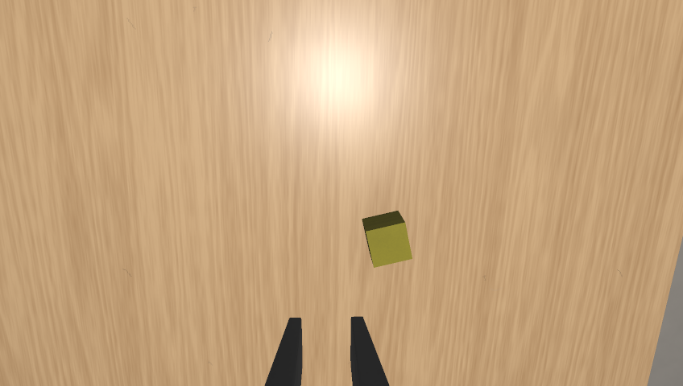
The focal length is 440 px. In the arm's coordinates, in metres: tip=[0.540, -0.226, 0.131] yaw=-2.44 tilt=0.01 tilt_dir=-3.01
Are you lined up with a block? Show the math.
Block: pixel (387, 239)
Going straight down, the gripper lands at: (322, 200)
Offset right in the image ≈ 0.032 m
Offset up in the image ≈ -0.014 m
Image right, in the arm's axes = (cos(yaw), sin(yaw)) = (cos(-2.44), sin(-2.44)) = (-0.764, -0.645)
Image up, in the arm's axes = (-sin(yaw), cos(yaw)) = (0.645, -0.764)
Move = offset right * image right + offset up * image up = 0.032 * (-0.764, -0.645) + (-0.014) * (0.645, -0.764) = (-0.033, -0.010) m
Target = tip + move = (0.540, -0.226) + (-0.033, -0.010) = (0.507, -0.236) m
Length of the move = sqrt((-0.033)^2 + (-0.010)^2) = 0.034 m
Lined up (within 0.02 m)? 0.034 >= 0.02, so no
